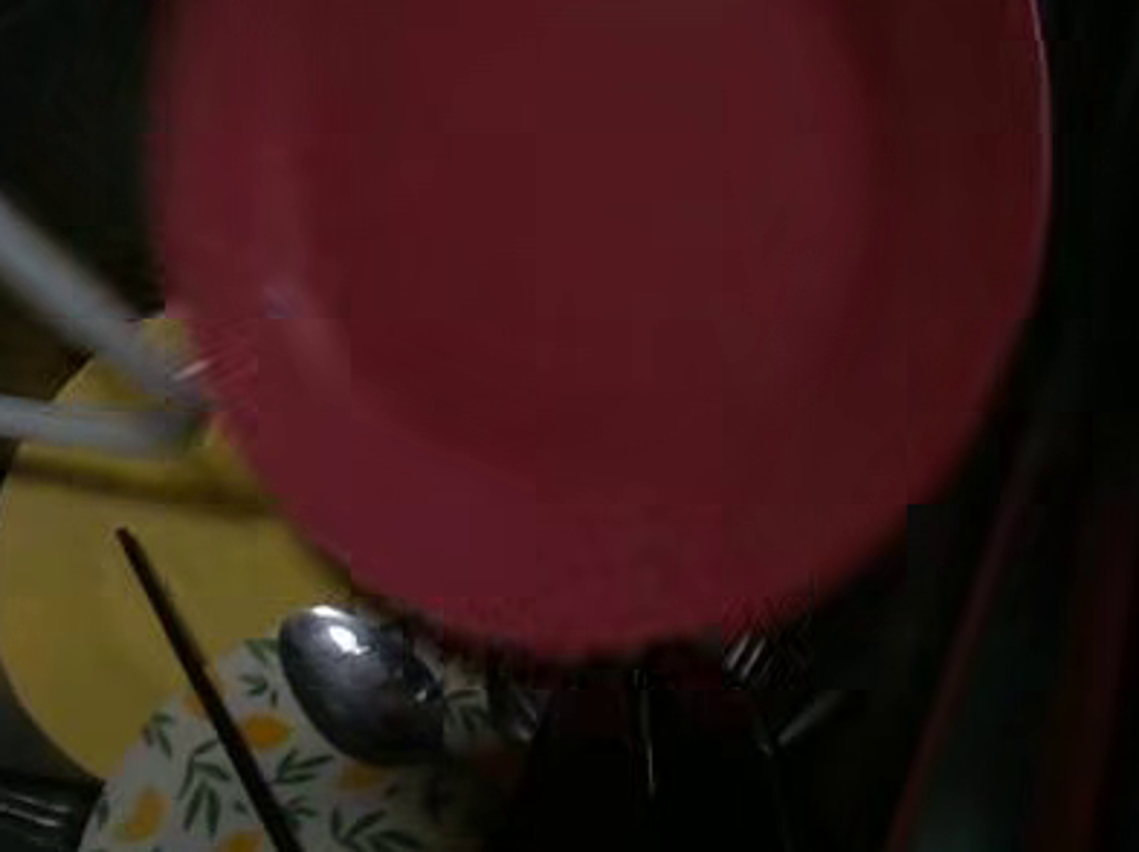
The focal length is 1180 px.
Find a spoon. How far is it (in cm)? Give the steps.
Location: (372, 696)
Edge pixels: (302, 612), (423, 760)
Span in the image = √((423 - 302)² + (760 - 612)²) = 191 px
True span ≈ 6.5 cm
Distance = focal length · true span / span in the image = 1180 · 6.5 / 191 = 40.2 cm
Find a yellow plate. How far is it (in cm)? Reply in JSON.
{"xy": [88, 662], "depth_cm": 39.9}
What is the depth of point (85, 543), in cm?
41.5
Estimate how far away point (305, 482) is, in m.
0.27
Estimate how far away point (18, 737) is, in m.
0.39
